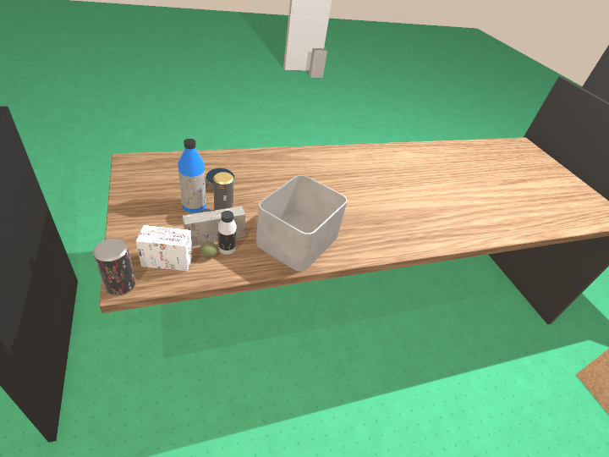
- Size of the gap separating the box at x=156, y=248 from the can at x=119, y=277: 3.3 cm
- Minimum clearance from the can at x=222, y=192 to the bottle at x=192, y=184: 3.4 cm
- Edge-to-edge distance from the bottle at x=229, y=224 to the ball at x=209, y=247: 0.9 cm
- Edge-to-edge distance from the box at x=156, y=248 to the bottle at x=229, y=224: 6.7 cm
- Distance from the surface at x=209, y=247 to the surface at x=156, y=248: 12.6 cm
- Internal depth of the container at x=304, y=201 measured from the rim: 13.0 cm
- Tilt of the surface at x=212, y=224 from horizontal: 89 deg
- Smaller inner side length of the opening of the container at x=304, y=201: 15.8 cm
